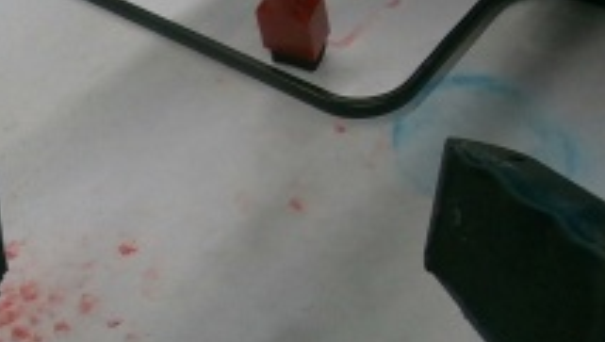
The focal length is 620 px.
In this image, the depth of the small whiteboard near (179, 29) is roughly 0.201 m.
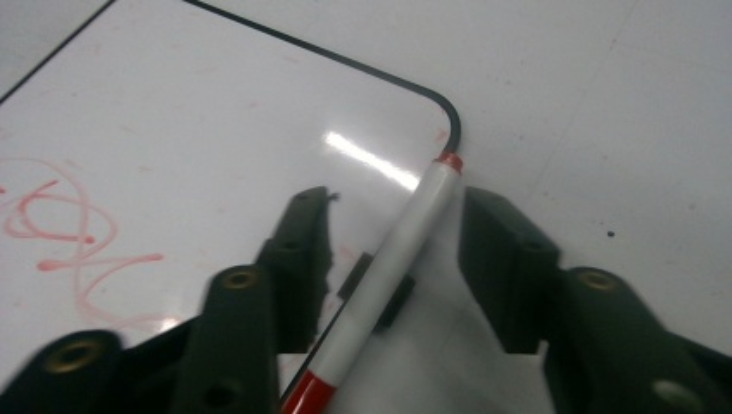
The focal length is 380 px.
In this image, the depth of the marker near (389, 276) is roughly 0.111 m.
